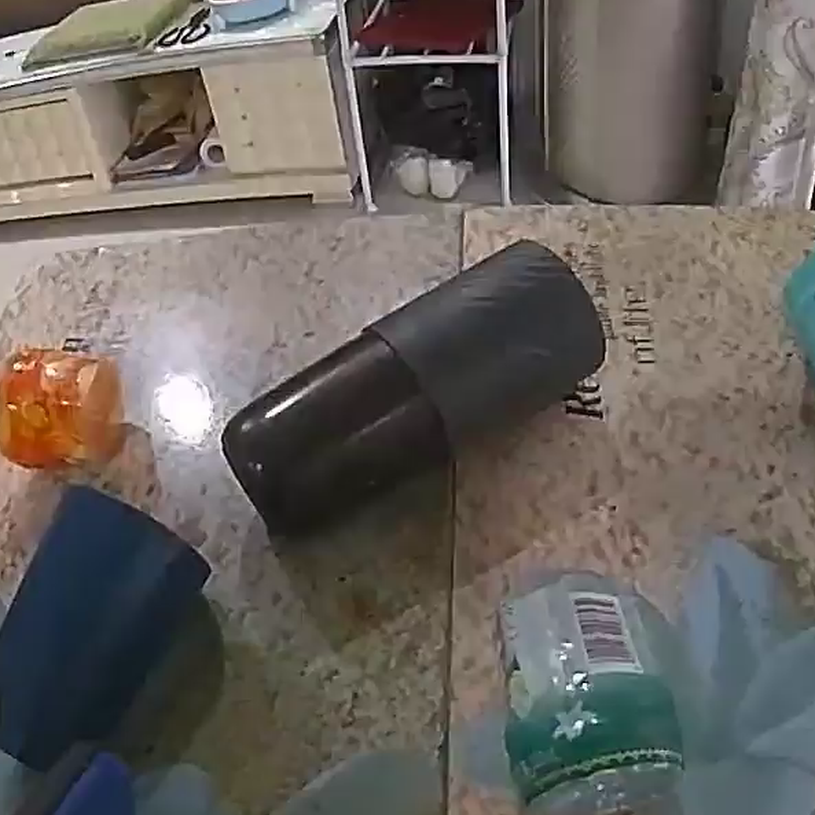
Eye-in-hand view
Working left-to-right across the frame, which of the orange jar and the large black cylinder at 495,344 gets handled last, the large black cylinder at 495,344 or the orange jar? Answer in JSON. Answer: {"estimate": "the large black cylinder"}
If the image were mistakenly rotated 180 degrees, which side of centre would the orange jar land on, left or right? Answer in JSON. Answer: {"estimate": "right"}
